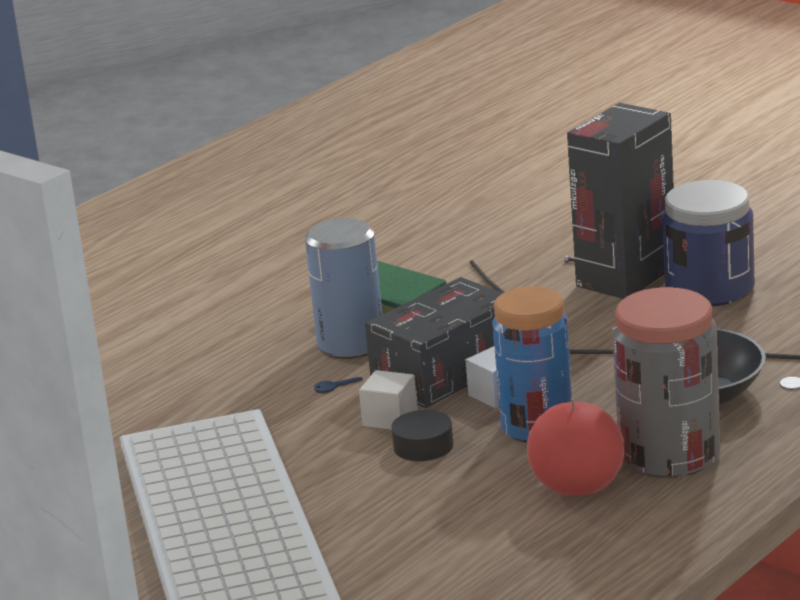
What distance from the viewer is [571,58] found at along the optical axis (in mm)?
2920

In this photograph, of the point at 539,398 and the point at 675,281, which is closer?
the point at 539,398

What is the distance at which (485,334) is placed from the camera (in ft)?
7.077

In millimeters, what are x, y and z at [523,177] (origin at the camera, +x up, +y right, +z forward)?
(136, 137, 2593)

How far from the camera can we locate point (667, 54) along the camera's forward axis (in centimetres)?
290.3

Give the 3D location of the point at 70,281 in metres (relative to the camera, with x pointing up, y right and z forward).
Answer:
(0.010, -0.174, 1.228)

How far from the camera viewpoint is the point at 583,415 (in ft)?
6.367

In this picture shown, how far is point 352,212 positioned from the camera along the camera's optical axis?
8.354 ft

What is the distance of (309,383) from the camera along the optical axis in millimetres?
2194

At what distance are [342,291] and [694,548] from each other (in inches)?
18.84

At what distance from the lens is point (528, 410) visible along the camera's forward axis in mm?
2035

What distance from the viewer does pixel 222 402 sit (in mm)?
2175

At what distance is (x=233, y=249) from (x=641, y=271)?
45.5 centimetres

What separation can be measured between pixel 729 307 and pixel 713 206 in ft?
0.337

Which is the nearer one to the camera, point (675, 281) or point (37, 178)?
point (37, 178)

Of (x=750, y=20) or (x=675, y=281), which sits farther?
(x=750, y=20)

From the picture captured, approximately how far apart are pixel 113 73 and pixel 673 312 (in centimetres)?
383.9
